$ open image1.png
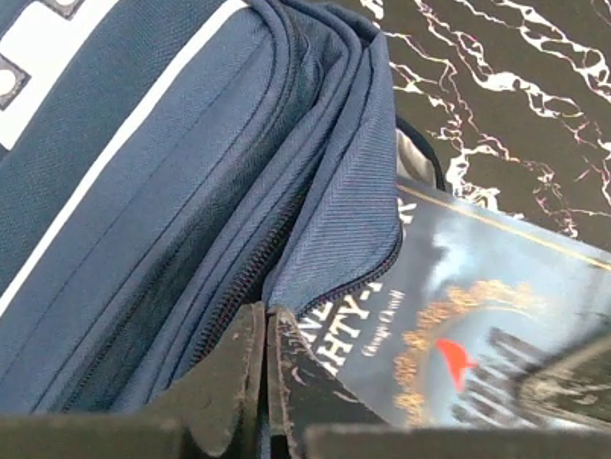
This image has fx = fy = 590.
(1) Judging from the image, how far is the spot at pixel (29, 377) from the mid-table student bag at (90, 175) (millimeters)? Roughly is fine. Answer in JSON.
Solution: {"value_mm": 66}
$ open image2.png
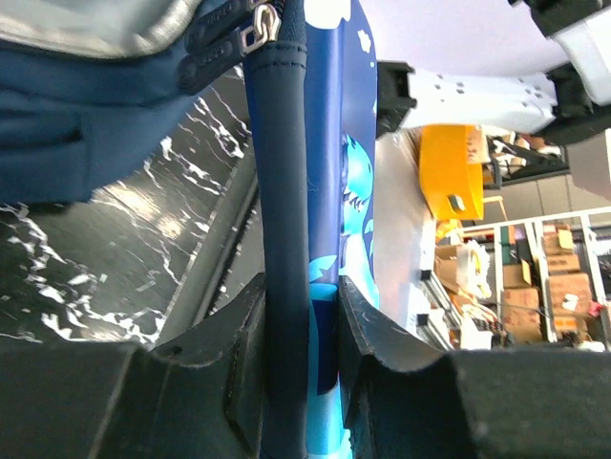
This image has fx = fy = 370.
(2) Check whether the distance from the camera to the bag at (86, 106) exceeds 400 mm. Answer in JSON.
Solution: {"value": false}
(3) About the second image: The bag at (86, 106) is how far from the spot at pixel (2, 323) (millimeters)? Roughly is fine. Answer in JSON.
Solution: {"value_mm": 145}
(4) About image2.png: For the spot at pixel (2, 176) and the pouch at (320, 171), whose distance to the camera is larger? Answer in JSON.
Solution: {"value": "spot at pixel (2, 176)"}
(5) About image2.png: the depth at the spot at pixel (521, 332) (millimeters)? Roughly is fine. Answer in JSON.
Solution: {"value_mm": 3120}
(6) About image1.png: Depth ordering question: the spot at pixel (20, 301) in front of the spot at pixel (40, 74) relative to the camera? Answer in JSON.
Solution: {"value": true}
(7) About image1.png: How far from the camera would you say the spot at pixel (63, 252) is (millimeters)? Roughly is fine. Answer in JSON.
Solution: {"value_mm": 183}
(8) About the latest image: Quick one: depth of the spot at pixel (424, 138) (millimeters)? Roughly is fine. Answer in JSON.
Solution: {"value_mm": 971}
